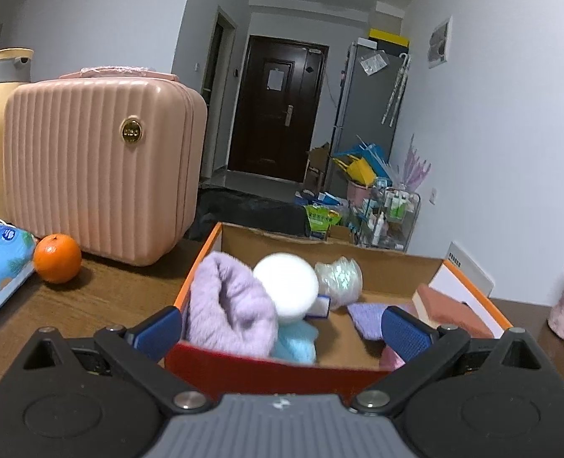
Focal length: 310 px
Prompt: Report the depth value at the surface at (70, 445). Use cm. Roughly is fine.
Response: 4 centimetres

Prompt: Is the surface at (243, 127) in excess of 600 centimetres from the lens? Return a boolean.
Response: False

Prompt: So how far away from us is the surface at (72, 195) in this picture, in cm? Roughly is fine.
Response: 33 centimetres

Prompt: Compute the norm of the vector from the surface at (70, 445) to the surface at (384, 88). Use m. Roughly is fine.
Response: 3.03 metres

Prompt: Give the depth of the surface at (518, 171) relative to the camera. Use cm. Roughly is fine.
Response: 89 centimetres

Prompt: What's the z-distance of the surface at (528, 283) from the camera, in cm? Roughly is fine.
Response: 75 centimetres

